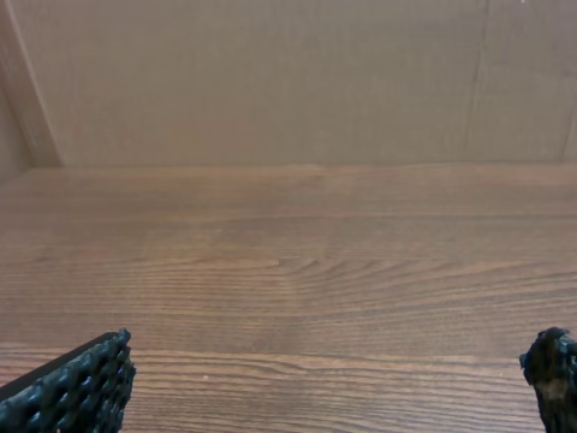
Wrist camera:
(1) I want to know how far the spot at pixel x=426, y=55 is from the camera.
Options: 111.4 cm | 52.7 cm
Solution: 52.7 cm
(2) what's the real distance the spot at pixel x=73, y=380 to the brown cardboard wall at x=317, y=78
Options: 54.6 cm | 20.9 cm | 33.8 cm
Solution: 54.6 cm
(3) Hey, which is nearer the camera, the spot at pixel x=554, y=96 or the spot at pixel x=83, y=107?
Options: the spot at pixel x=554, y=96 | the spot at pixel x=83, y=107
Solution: the spot at pixel x=554, y=96
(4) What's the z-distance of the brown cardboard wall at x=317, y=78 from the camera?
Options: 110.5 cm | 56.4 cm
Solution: 56.4 cm
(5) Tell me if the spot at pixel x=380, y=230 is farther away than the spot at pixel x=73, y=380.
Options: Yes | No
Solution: Yes
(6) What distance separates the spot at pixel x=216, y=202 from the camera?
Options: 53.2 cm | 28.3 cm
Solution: 53.2 cm
